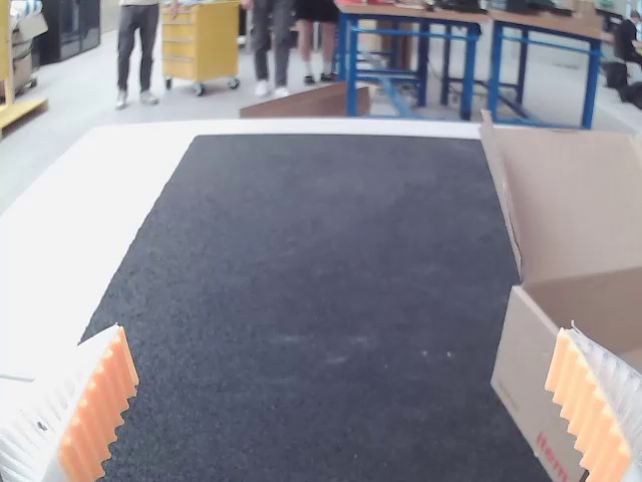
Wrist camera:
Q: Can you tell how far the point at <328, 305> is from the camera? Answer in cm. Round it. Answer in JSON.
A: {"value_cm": 48}
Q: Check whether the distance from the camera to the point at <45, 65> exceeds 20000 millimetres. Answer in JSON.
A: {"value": false}
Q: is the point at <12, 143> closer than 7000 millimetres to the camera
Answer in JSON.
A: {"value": true}
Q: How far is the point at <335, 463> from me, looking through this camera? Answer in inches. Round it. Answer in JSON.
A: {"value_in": 13}
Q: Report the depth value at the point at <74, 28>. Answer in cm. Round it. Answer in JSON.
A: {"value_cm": 664}
